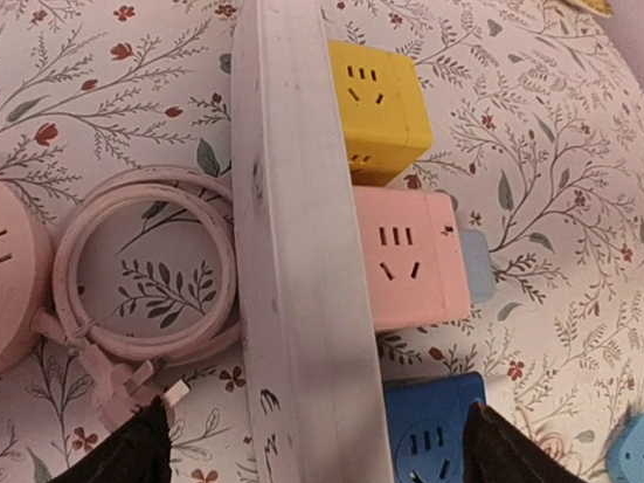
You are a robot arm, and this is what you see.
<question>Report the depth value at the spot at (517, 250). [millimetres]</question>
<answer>~252 mm.</answer>
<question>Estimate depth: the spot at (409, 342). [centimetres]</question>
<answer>~21.4 cm.</answer>
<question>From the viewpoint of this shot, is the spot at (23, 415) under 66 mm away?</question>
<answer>Nope.</answer>
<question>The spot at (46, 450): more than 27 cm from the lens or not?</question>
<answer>Nope.</answer>
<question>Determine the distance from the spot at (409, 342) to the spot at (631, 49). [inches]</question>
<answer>~23.1 in.</answer>
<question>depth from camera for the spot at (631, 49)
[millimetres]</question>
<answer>~430 mm.</answer>
